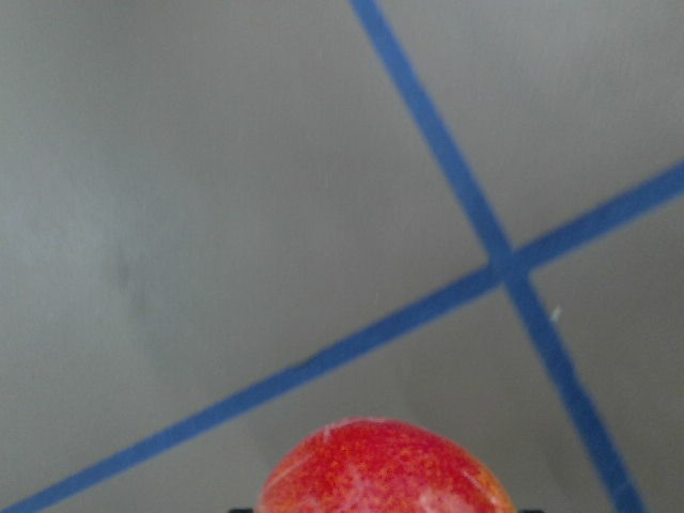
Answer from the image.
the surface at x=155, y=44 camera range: 26.5 cm.
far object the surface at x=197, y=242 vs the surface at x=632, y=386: The surface at x=197, y=242.
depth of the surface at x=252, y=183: 23.6 cm.
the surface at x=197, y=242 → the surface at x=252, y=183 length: 4.2 cm.
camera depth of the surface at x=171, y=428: 24.6 cm.
